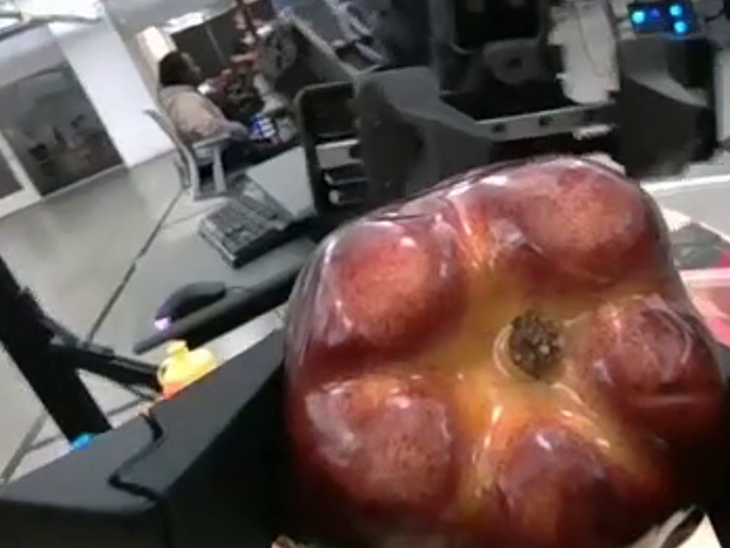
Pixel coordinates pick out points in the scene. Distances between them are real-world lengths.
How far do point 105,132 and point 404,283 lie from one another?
654.1 centimetres

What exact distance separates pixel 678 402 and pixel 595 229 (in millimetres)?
22

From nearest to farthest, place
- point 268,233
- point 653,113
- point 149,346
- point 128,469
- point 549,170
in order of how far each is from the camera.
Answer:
point 128,469, point 549,170, point 653,113, point 149,346, point 268,233

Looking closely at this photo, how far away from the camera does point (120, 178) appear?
6517 millimetres

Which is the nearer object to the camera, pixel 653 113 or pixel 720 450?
pixel 720 450

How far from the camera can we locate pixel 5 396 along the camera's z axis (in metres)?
4.024

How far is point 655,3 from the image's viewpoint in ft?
16.545

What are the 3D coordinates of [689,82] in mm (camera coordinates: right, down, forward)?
(139, -82, 277)

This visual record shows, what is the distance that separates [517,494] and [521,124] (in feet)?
0.722

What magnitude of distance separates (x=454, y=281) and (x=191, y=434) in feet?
0.108

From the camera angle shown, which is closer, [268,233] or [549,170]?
[549,170]

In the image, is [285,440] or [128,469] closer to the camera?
[128,469]

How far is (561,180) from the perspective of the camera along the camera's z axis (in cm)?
8.4

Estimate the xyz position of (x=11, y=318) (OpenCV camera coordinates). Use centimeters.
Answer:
(-34.2, 4.3, 69.5)

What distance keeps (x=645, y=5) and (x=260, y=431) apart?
233.18 inches

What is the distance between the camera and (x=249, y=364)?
92 millimetres

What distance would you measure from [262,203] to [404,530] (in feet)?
4.718

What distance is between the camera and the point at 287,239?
4.356 feet

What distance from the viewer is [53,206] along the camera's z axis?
6437 mm

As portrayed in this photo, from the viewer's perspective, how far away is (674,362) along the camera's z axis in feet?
0.253

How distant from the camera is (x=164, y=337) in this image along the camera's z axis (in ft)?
3.774

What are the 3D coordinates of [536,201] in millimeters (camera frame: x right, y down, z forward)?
(21, -9, 82)

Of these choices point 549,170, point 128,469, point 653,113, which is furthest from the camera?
point 653,113
